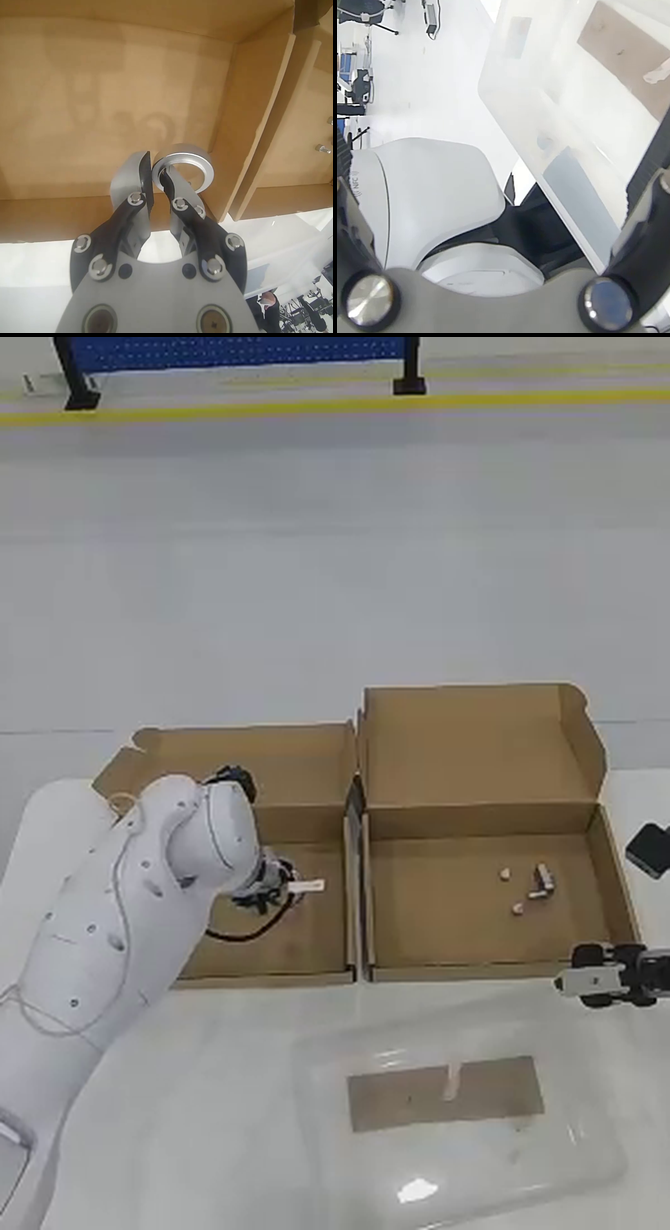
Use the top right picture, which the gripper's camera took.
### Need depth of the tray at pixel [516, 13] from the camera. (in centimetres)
Looks like 38.1 centimetres.

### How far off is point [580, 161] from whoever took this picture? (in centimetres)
I'd estimate 41.6 centimetres.

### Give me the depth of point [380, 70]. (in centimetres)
338.1 centimetres, roughly.

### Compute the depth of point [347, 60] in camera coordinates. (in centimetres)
It's 353.5 centimetres away.

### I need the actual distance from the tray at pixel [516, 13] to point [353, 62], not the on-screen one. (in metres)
Best guess: 3.773 metres.

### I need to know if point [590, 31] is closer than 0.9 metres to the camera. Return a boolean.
true

